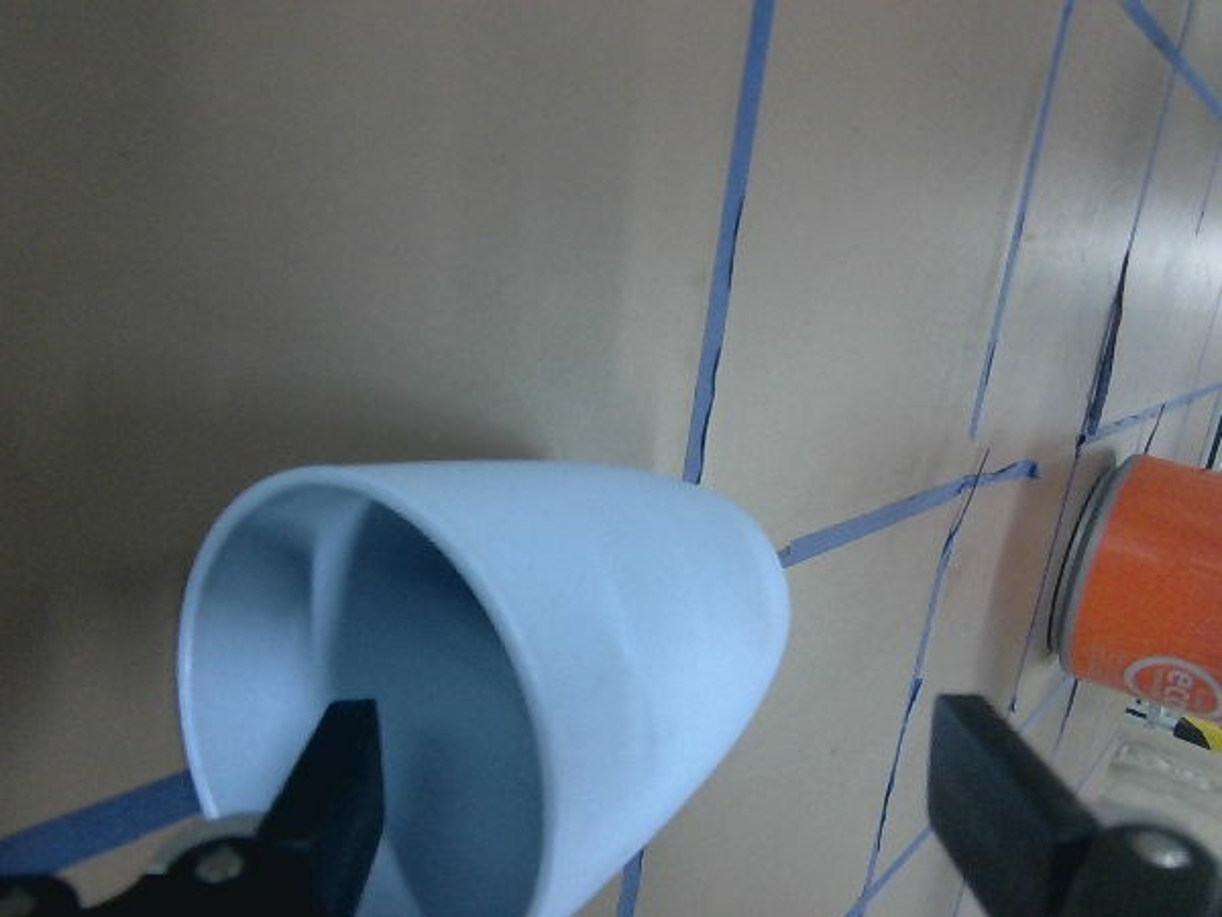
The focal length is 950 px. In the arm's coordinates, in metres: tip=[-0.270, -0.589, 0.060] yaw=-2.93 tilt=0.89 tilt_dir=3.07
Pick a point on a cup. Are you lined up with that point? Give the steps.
Cup: at (563, 632)
Spot straight below the gripper: (655, 717)
Error right in the picture: about -0.025 m
Error up in the picture: about 0.031 m
Picture right, in the arm's axes = (cos(yaw), sin(yaw)) = (cos(-2.93), sin(-2.93)) = (-0.978, -0.210)
Picture up, in the arm's axes = (-sin(yaw), cos(yaw)) = (0.210, -0.978)
Move = error right * picture right + error up * picture up = -0.025 * (-0.978, -0.210) + 0.031 * (0.210, -0.978) = (0.031, -0.025) m
Target = tip + move = (-0.270, -0.589) + (0.031, -0.025) = (-0.239, -0.614) m
Distance to move = sqrt(0.031^2 + (-0.025)^2) = 0.040 m
Lined up (within 0.02 m)? 0.040 >= 0.02, so no
